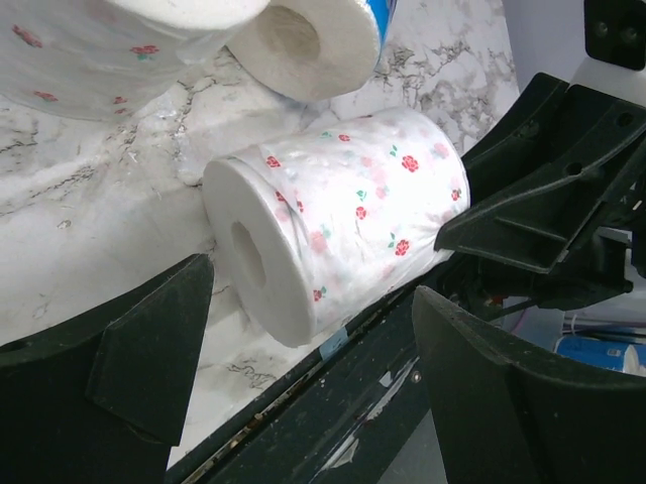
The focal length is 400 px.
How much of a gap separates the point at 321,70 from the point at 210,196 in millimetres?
109

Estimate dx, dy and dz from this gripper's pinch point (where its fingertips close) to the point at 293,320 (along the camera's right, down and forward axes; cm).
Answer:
(-0.9, 1.7, 4.4)

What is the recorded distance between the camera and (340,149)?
190mm

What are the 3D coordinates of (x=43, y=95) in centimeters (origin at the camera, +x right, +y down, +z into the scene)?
(-12.6, -6.8, 17.5)

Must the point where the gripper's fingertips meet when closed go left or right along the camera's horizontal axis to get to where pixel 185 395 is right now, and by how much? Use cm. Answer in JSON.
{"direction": "left", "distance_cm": 3.7}

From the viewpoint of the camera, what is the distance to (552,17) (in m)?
0.582

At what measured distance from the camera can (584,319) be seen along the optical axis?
704 millimetres

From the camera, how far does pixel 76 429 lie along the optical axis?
67 millimetres

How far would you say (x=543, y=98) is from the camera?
23.9 centimetres

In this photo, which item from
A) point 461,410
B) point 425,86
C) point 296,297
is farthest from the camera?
point 425,86

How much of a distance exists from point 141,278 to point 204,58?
0.127 metres

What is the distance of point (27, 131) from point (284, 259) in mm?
140

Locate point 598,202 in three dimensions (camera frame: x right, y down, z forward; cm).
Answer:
(15.1, -2.5, 21.6)

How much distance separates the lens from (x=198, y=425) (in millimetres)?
242

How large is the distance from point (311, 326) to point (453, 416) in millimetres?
87

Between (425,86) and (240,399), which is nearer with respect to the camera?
(240,399)

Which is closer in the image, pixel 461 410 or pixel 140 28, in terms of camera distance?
pixel 461 410

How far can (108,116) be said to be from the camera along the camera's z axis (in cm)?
20.4

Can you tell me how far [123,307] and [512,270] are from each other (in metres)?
0.436

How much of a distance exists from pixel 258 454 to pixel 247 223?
177 millimetres

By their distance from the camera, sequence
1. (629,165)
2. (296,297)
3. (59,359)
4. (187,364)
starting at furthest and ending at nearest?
(629,165) → (296,297) → (187,364) → (59,359)

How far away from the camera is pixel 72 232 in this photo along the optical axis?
0.199m

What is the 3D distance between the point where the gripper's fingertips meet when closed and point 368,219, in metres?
0.055

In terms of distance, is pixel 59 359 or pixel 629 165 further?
pixel 629 165

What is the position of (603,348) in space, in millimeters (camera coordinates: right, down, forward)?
(459, 168, 646)

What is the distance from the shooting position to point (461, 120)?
0.494m

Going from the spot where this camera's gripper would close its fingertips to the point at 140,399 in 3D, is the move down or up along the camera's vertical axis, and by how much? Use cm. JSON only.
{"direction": "down", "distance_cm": 1.7}
